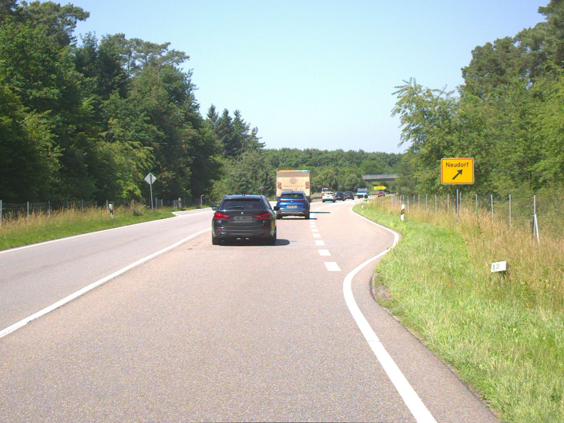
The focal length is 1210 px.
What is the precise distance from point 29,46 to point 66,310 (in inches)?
2262

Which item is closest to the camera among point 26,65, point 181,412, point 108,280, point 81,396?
point 181,412

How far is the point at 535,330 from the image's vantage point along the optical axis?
12.4 metres

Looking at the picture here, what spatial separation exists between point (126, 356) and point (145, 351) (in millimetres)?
476

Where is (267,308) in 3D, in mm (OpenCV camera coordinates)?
(-196, 1263, 15903)

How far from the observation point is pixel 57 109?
70.8 metres

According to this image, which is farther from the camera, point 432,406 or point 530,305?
point 530,305

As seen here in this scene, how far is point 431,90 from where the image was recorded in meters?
72.4

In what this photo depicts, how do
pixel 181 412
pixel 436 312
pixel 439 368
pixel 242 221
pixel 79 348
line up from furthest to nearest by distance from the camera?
pixel 242 221 > pixel 436 312 > pixel 79 348 > pixel 439 368 > pixel 181 412

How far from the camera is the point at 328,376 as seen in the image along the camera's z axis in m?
10.2

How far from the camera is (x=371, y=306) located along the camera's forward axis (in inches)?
637

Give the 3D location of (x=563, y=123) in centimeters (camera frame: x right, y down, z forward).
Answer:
(1659, -517, 7133)

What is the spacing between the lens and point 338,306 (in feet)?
53.7

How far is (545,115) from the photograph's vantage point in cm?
7704

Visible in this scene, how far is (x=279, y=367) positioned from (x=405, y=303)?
6.70 meters

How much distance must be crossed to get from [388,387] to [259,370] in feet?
4.46

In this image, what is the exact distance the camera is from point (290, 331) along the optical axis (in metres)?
13.3

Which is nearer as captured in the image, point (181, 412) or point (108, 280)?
point (181, 412)

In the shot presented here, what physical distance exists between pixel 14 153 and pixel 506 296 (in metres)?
44.1

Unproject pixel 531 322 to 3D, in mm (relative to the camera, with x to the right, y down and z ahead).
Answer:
(2787, 1229, 13516)

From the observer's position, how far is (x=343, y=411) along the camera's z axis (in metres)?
8.52

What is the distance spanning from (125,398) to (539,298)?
7.86 metres

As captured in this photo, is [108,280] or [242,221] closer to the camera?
[108,280]
